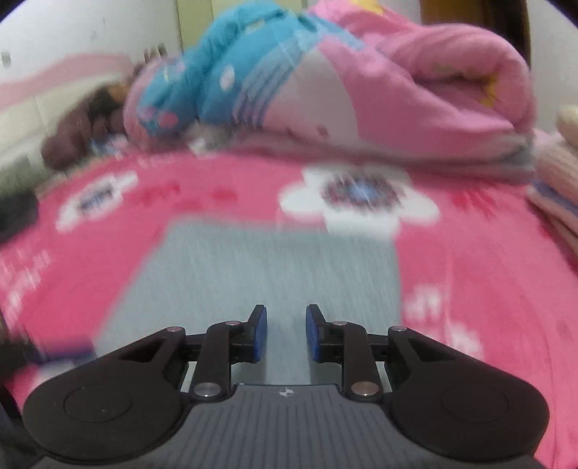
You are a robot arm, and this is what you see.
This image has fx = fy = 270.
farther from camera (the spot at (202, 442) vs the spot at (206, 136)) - the spot at (206, 136)
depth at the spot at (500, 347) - 16.9cm
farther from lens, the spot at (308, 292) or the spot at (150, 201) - the spot at (150, 201)
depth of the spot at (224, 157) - 62.7cm
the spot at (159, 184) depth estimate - 55.0cm
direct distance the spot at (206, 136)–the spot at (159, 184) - 23.8cm
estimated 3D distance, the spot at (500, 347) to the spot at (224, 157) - 65.2cm
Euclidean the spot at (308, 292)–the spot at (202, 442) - 15.6cm
